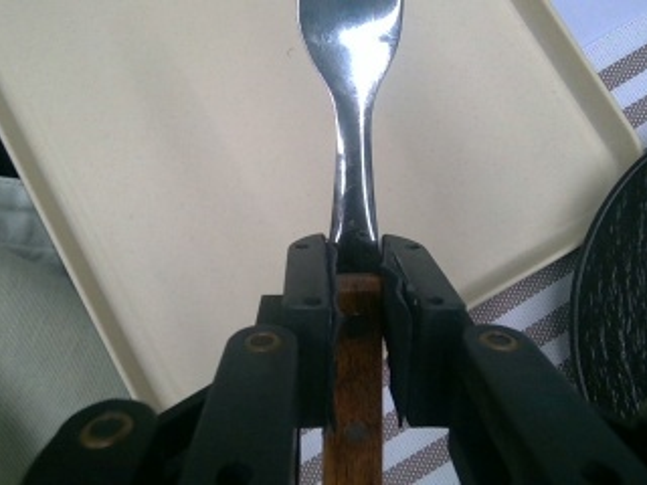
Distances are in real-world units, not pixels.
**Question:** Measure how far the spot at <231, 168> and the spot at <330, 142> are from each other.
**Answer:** About 5.2 cm.

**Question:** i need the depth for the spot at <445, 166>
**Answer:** About 22.1 cm.

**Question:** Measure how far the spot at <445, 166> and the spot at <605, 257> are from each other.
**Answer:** About 8.3 cm.

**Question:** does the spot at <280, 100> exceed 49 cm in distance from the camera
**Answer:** No.

